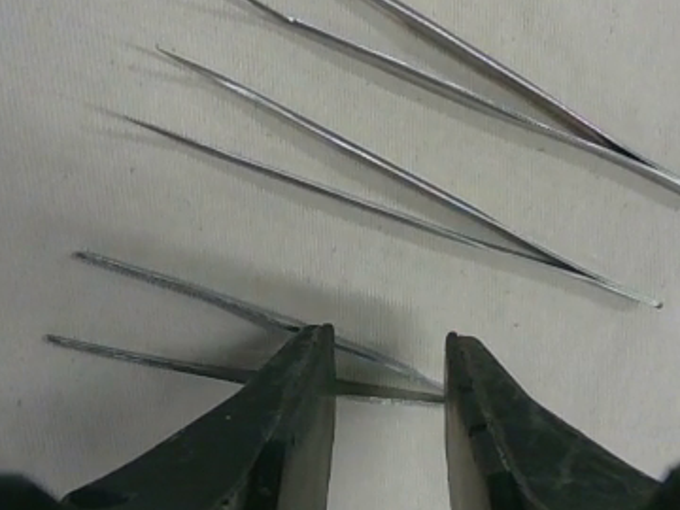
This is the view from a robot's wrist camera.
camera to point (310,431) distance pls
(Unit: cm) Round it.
11 cm

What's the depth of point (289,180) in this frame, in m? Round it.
0.15 m

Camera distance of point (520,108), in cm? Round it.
16 cm

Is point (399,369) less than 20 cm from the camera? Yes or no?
Yes

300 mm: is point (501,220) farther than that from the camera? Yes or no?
No

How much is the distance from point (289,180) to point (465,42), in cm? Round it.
4 cm

